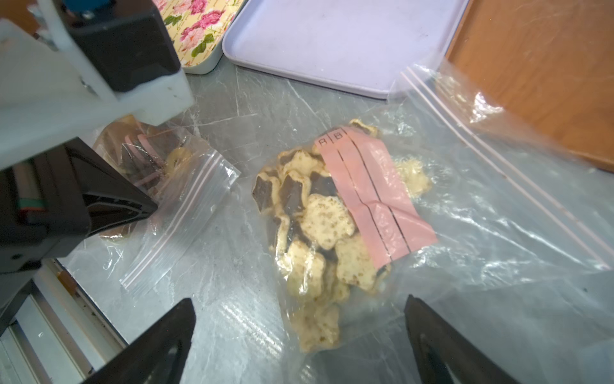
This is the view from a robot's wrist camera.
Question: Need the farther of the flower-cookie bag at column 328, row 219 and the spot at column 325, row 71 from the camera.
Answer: the spot at column 325, row 71

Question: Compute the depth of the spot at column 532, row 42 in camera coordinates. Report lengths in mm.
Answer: about 154 mm

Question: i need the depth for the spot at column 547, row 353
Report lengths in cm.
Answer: about 10.4 cm

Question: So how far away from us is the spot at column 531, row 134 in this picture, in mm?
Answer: about 134 mm

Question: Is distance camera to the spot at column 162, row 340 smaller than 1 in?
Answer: nope

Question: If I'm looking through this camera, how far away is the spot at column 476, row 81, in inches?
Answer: about 6.2 in

